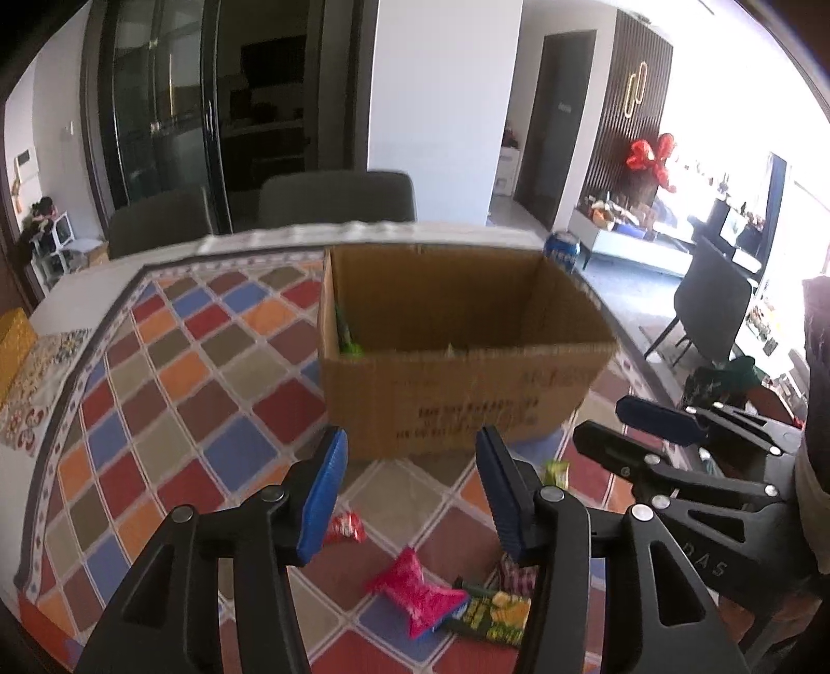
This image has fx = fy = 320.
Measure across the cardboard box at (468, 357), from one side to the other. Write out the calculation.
Actual size ≈ 19.9 cm
Edges: (464, 246), (472, 448)
Size in the image = √((472 − 464)² + (448 − 246)²) = 202 px
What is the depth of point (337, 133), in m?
1.22
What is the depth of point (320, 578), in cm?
21.3
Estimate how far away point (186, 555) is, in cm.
4.9
